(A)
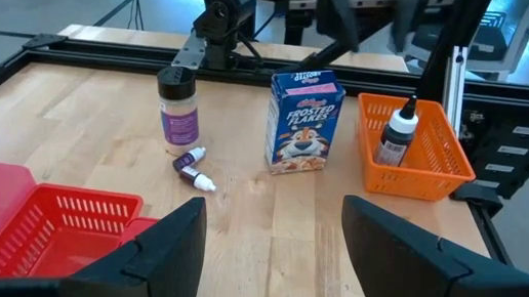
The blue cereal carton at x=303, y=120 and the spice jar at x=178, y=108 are 0.15 metres apart.
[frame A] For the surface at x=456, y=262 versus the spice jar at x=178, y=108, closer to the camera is the surface at x=456, y=262.
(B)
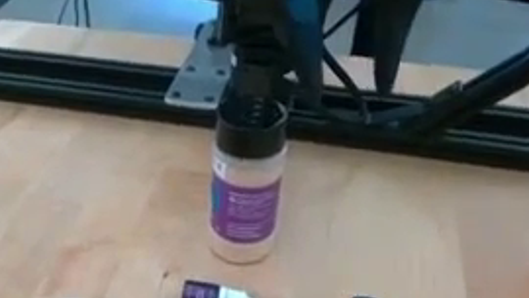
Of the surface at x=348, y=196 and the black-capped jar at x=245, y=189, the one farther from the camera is the surface at x=348, y=196.
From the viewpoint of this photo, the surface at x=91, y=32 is 0.73 metres away.
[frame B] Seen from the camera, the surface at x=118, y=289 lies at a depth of 0.42 metres.
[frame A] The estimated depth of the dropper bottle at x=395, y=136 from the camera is 0.38 metres.
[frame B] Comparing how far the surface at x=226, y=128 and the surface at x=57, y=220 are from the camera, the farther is the surface at x=57, y=220.
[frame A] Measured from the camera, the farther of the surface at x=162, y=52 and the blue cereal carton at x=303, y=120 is the surface at x=162, y=52.
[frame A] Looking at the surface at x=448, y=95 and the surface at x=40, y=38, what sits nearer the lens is the surface at x=448, y=95.
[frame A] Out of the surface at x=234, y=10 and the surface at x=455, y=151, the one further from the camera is the surface at x=234, y=10.
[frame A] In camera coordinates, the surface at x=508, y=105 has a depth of 0.56 metres.
